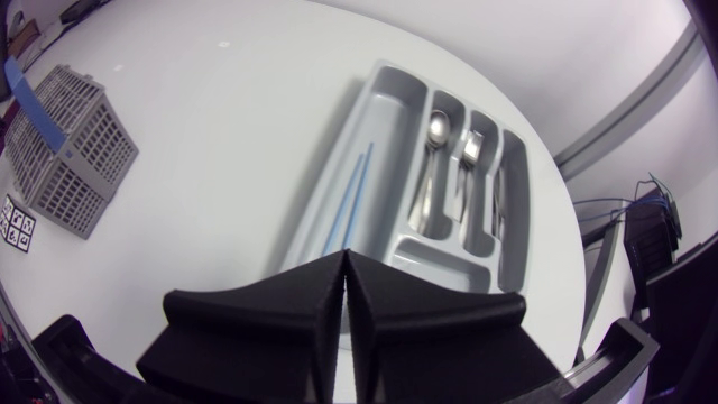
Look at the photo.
What's nearer the camera in this picture, point (x=211, y=271) or point (x=434, y=158)?
[a] point (x=211, y=271) [b] point (x=434, y=158)
[a] point (x=211, y=271)
Between point (x=448, y=131) and point (x=211, y=271), what's the distance?
[a] 125 mm [b] 359 mm [c] 212 mm [d] 608 mm
[b] 359 mm
What's the distance from my viewpoint to point (x=440, y=218)?
[a] 587 mm [b] 285 mm
[b] 285 mm
Given point (x=399, y=170) and point (x=209, y=200), return the one closer to the camera.
[a] point (x=209, y=200) [b] point (x=399, y=170)
[a] point (x=209, y=200)
Please tell me the depth of point (x=448, y=131) as seen from the camera.
[a] 356 mm [b] 212 mm [c] 75 mm [d] 126 mm
[a] 356 mm
What is the distance between the camera and point (x=553, y=272)?
[a] 633 mm [b] 322 mm
[b] 322 mm
